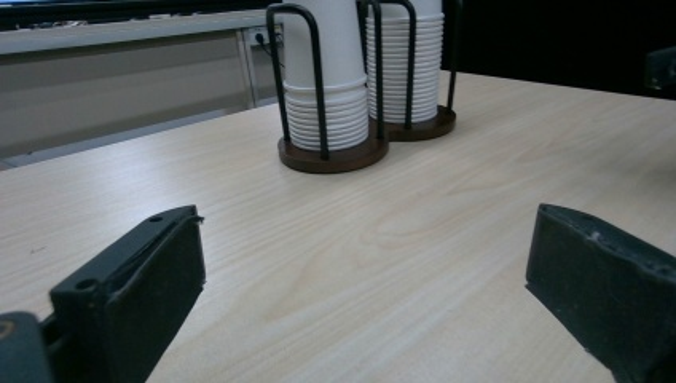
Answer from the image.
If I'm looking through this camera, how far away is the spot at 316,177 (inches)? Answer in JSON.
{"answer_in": 11.3}
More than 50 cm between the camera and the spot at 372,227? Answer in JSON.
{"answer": false}
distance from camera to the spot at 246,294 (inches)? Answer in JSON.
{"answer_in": 7.0}
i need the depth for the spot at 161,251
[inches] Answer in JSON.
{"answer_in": 2.8}
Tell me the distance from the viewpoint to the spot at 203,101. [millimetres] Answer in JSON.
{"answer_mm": 1417}
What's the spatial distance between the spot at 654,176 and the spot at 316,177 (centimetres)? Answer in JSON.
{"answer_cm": 25.6}
